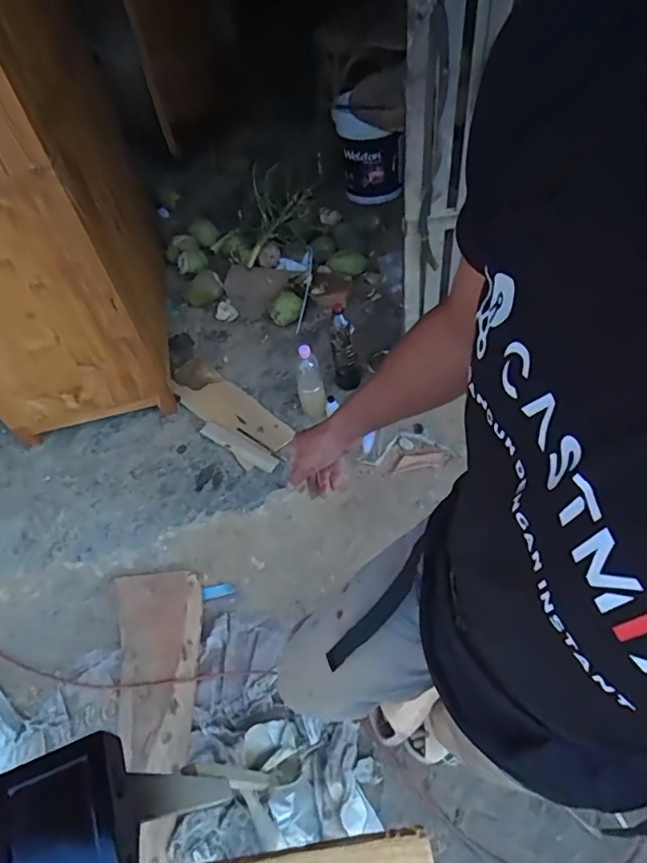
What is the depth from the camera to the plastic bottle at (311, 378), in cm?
162.5
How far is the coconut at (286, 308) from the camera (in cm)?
193.4
